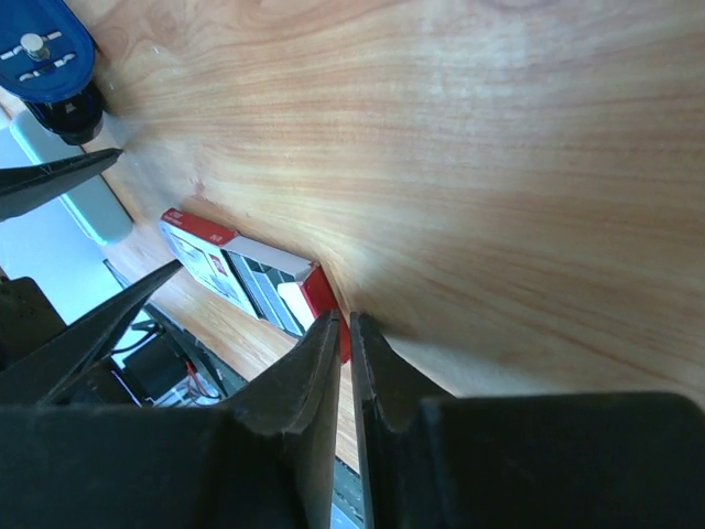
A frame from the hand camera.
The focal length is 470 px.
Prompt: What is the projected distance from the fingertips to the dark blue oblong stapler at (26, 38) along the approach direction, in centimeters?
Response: roughly 9.1 cm

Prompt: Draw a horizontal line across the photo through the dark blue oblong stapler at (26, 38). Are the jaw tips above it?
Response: no

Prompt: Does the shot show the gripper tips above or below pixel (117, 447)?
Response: above

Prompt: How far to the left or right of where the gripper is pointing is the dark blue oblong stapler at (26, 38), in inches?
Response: left 4.5 in

